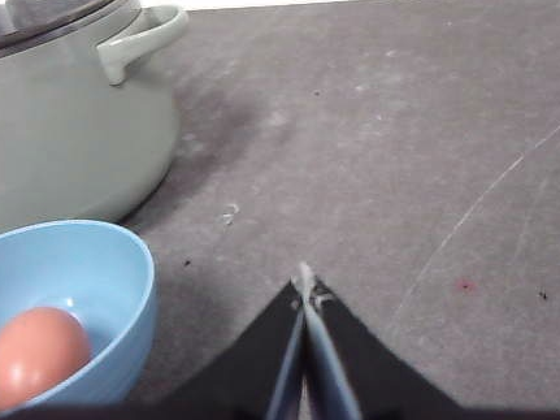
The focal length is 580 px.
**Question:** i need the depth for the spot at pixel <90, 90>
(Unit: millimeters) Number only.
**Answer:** 331

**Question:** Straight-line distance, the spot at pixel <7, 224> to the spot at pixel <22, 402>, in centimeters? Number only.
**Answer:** 11.8

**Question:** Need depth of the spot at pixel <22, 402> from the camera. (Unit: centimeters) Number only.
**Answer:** 24.3

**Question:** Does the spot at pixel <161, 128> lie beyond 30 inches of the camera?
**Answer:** no

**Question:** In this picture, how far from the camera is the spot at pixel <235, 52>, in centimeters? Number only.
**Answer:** 65.2

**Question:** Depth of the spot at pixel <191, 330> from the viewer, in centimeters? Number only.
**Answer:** 30.8

